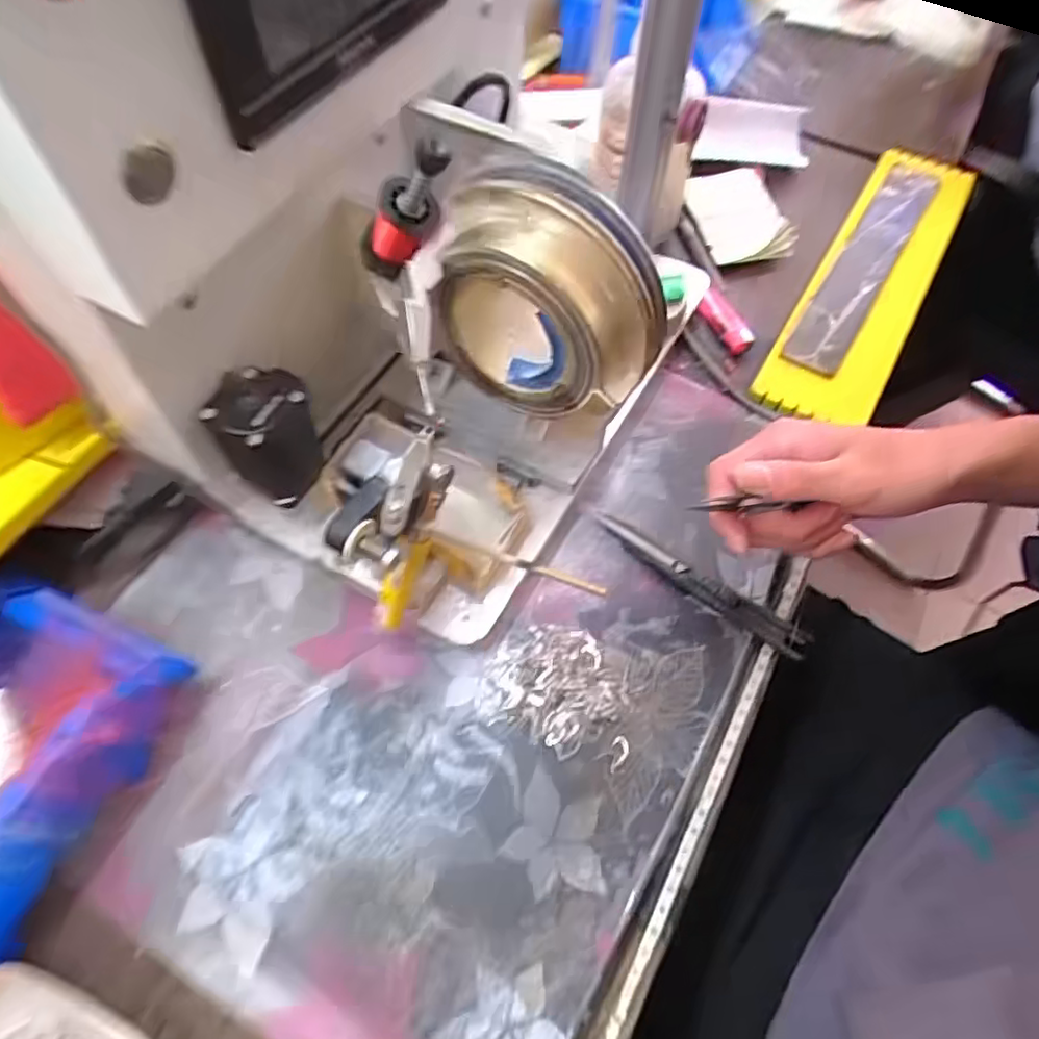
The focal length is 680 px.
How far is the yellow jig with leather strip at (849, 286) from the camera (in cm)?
54.1
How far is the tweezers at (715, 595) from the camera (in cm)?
41.2
